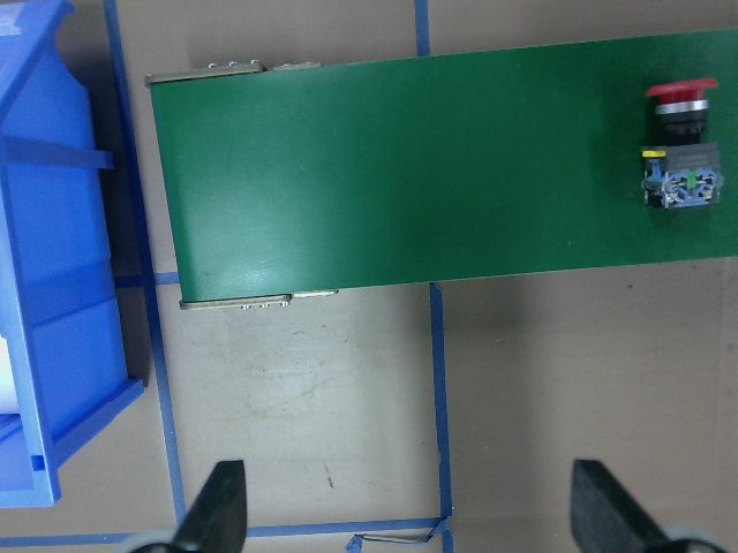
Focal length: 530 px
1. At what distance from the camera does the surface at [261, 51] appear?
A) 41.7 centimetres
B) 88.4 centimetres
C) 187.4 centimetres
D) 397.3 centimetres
A
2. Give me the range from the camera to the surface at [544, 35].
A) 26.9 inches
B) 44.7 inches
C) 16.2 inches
C
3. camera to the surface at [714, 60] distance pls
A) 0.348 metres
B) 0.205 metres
A
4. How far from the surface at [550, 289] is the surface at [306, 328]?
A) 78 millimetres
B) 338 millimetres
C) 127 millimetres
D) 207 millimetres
D
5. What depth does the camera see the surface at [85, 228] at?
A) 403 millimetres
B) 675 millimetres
A
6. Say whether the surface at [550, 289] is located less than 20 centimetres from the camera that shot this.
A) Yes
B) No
B
